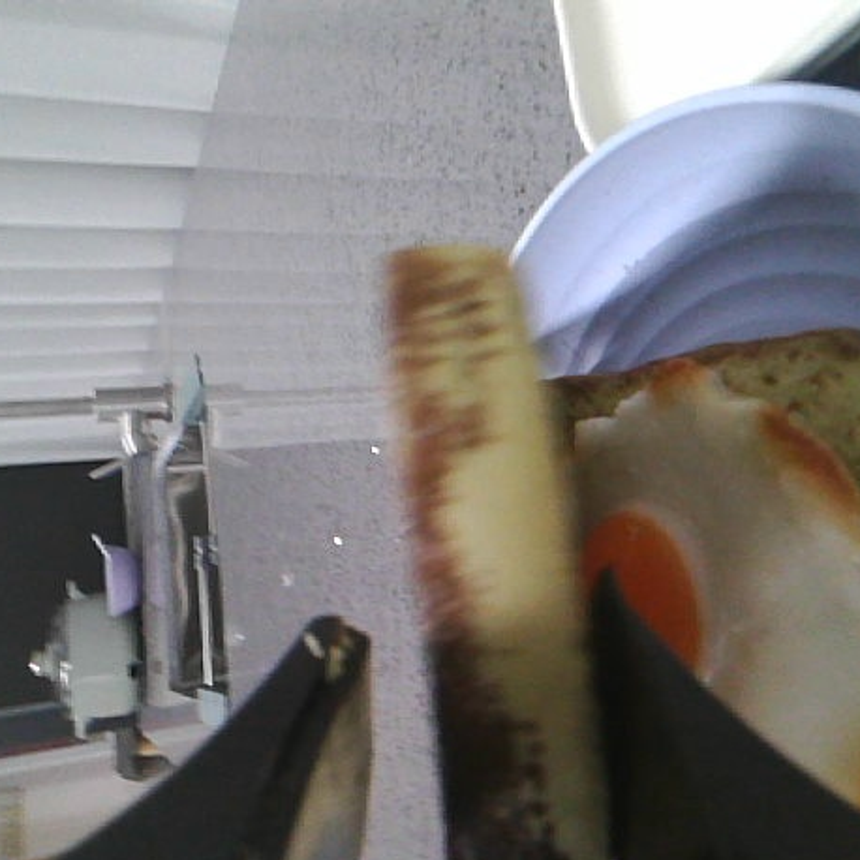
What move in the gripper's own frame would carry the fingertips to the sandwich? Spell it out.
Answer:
five centimetres to the right, one centimetre up and three centimetres forward
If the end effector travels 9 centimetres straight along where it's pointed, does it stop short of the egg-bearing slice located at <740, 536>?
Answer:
no
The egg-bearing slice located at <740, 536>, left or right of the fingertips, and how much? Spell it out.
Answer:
four centimetres to the right
